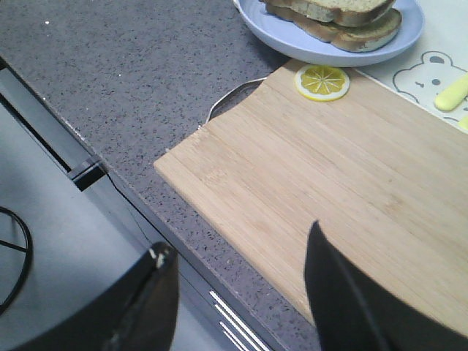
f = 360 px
1. Left or right: where is the blue plate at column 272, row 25 relative to the jaws?
right
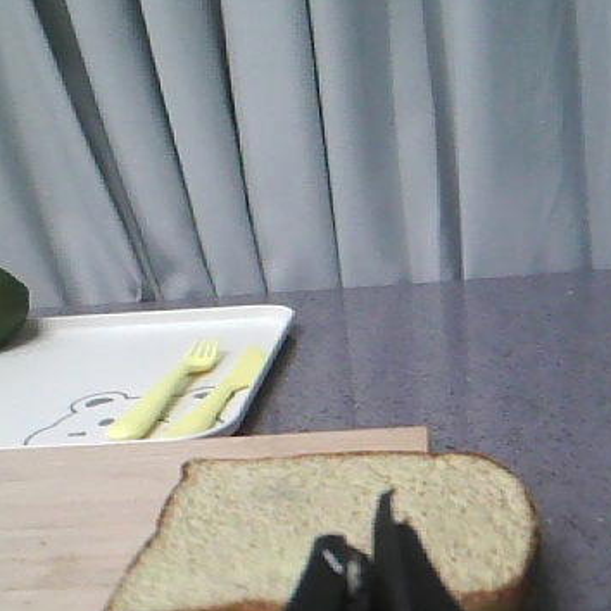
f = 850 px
2. Left or right: where is the bread relative to the jaws?
left
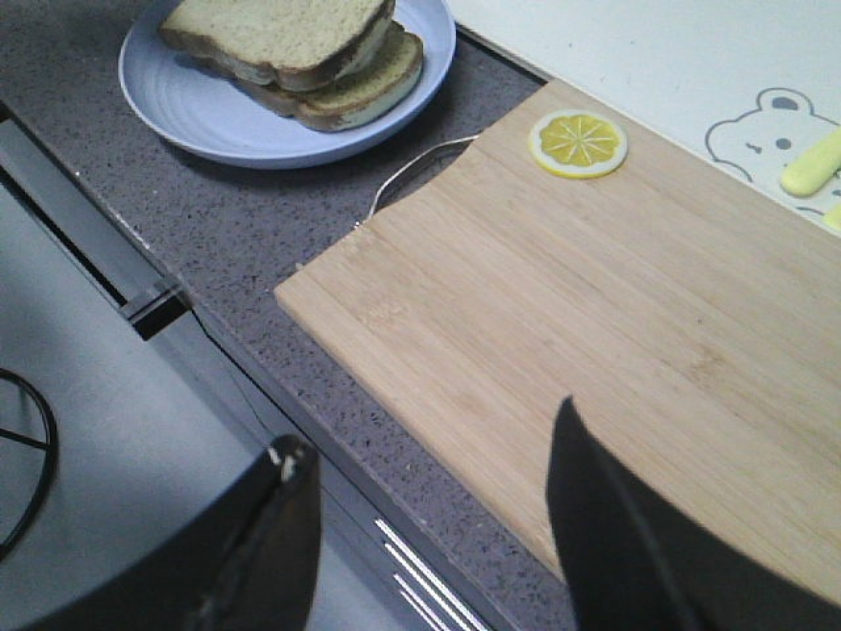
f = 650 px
3. Left or right: where is the bread at column 296, row 45 relative to the jaws?
left
